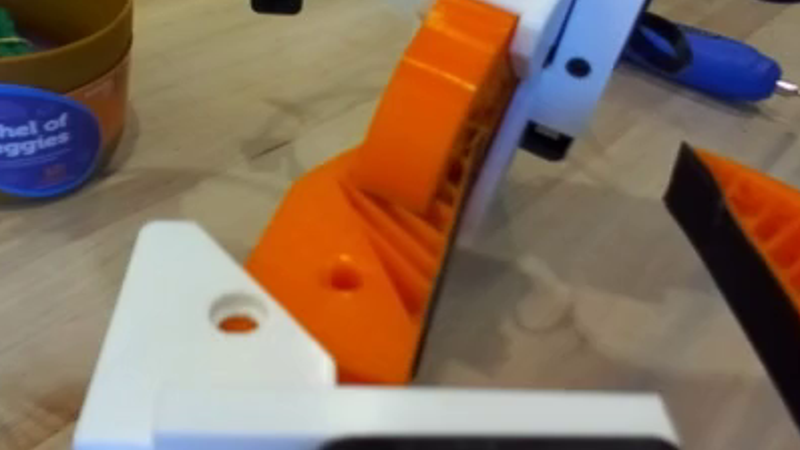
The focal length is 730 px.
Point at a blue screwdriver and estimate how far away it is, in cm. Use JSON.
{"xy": [712, 63], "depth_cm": 56.0}
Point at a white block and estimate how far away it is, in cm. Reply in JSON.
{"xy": [187, 346], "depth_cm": 11.0}
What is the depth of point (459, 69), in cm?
16.6
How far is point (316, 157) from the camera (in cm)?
45.1
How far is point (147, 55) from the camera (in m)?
0.526
